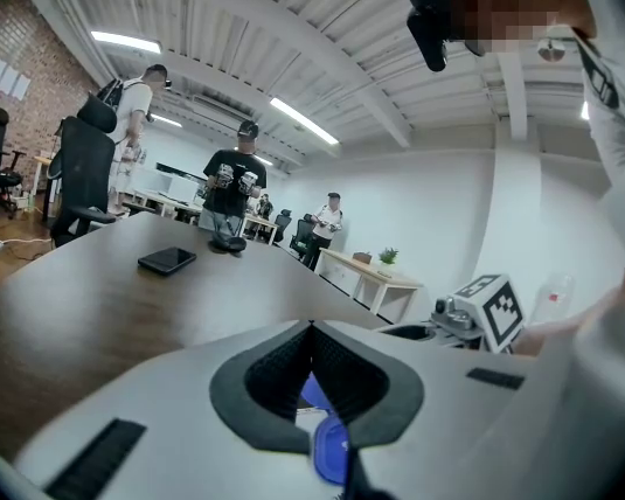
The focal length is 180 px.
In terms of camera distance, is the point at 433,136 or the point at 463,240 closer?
the point at 463,240

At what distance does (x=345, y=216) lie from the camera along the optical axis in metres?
3.243

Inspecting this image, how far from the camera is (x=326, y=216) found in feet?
9.808

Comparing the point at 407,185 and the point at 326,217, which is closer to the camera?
the point at 407,185

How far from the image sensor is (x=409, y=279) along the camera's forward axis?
1974mm

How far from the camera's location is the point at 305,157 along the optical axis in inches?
185.41

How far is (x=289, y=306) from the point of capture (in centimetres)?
40.7

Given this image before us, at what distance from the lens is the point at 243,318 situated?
29.4 centimetres

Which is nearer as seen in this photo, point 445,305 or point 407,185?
point 445,305

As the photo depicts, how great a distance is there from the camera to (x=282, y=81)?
199.2 cm

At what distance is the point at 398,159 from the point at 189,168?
5661 millimetres

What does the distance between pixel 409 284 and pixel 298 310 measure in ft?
5.448

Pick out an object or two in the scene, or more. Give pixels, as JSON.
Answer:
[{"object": "pack", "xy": [308, 402]}]

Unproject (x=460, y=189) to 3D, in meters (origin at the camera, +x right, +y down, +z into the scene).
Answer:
(1.848, -0.702, 1.739)

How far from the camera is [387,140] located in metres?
2.624

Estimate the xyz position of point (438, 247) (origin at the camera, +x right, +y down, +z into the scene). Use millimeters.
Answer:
(1563, -8, 1936)

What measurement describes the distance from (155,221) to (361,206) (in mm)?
2911

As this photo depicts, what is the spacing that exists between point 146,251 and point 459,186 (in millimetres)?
2767
